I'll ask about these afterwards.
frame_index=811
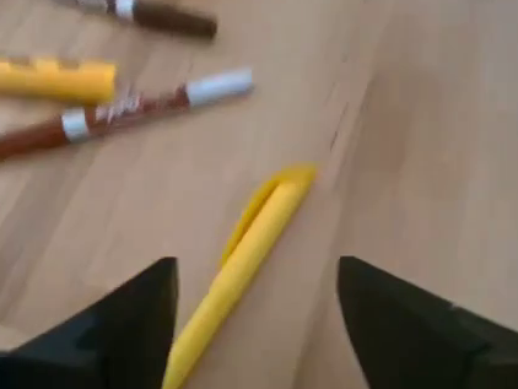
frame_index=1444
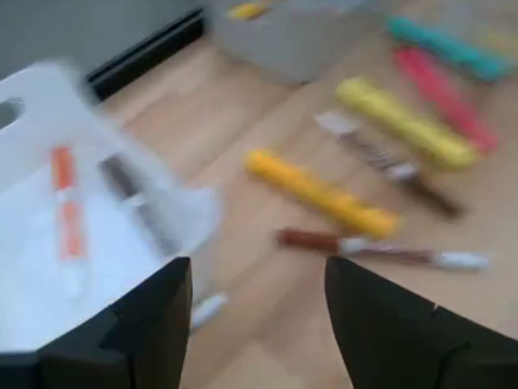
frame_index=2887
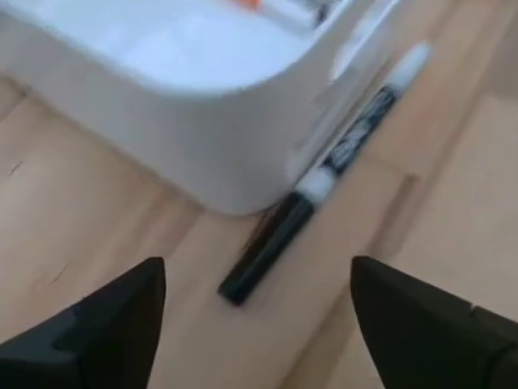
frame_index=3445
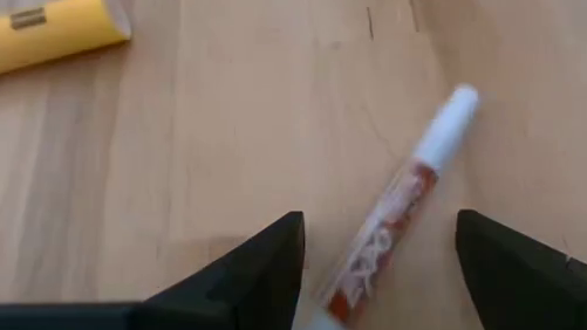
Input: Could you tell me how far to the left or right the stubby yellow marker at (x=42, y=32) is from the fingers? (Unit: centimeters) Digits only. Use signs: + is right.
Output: -11.7
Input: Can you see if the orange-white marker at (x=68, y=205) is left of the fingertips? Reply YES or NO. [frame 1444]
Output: YES.
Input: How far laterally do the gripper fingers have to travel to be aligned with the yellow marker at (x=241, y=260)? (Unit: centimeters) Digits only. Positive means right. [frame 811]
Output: -0.4
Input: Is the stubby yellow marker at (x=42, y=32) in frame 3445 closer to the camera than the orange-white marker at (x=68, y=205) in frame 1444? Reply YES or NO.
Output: YES.
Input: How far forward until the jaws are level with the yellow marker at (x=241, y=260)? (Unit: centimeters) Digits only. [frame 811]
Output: 3.7
